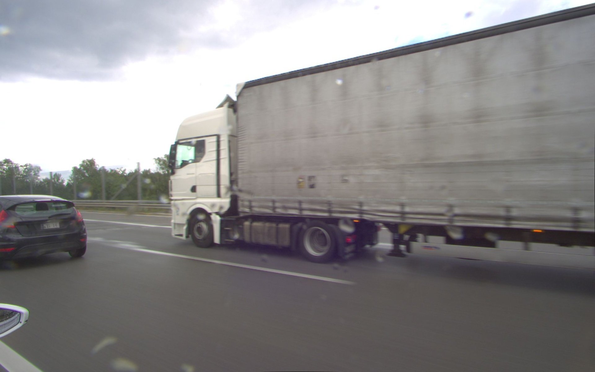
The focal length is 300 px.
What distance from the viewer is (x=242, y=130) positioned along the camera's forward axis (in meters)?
7.55

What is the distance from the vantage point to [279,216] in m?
6.91

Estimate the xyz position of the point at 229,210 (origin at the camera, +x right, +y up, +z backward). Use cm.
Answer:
(-171, -46, -764)

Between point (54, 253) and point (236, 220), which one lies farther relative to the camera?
point (236, 220)

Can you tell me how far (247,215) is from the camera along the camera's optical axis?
7807 mm

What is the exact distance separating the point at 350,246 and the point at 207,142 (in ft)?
15.1

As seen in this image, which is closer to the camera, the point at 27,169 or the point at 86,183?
the point at 86,183

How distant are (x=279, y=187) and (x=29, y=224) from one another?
180 inches

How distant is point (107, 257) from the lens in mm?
6397

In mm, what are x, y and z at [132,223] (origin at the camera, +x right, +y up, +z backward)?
(-8108, -1526, -14931)

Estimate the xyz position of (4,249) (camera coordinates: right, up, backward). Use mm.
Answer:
(-5314, -1009, -5515)

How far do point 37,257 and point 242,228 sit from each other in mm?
3849

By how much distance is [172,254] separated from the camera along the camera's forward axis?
7.43 metres

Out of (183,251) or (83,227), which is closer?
(83,227)

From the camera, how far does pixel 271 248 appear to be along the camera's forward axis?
8.06 metres

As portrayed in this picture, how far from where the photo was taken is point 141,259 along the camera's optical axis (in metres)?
6.96

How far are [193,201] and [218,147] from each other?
1.79 meters

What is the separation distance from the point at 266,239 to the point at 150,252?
3016 millimetres

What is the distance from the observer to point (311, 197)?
637cm

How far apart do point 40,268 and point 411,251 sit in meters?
7.71

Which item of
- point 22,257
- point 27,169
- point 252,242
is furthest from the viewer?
point 27,169

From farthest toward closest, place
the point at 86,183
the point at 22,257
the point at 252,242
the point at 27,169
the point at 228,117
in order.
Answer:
the point at 27,169
the point at 86,183
the point at 228,117
the point at 252,242
the point at 22,257

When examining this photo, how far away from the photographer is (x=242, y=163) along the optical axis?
753 cm
